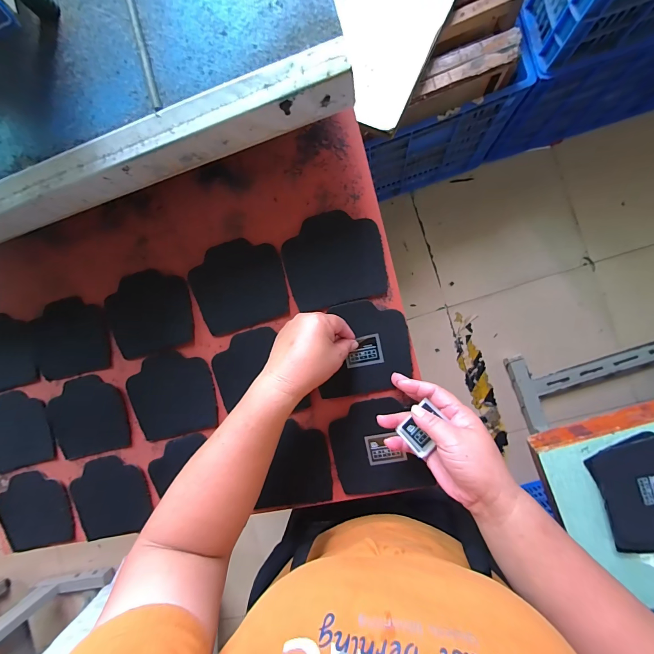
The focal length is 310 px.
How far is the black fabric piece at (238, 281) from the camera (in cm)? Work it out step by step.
Endpoints: (195, 299), (283, 269)
Actual size ≈ 12.6 cm
Apparent size = √((283 - 195)² + (299 - 269)²) = 93 px
Depth = focal length · actual size / apparent size = 310 · 12.6 / 93 = 42.0 cm
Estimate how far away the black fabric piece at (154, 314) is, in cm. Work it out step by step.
Endpoints: (109, 324), (190, 300)
Actual size ≈ 12.3 cm
Apparent size = √((190 - 109)² + (324 - 300)²) = 84 px
Depth = focal length · actual size / apparent size = 310 · 12.3 / 84 = 45.4 cm
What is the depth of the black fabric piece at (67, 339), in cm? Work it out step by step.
Endpoints: (72, 296), (72, 377)
Actual size ≈ 12.1 cm
Apparent size = 377 - 296 = 81 px
Depth = focal length · actual size / apparent size = 310 · 12.1 / 81 = 46.3 cm
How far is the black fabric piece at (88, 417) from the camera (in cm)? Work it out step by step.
Endpoints: (80, 377), (98, 454)
Actual size ≈ 12.0 cm
Apparent size = √((98 - 80)² + (454 - 377)²) = 79 px
Depth = focal length · actual size / apparent size = 310 · 12.0 / 79 = 47.1 cm
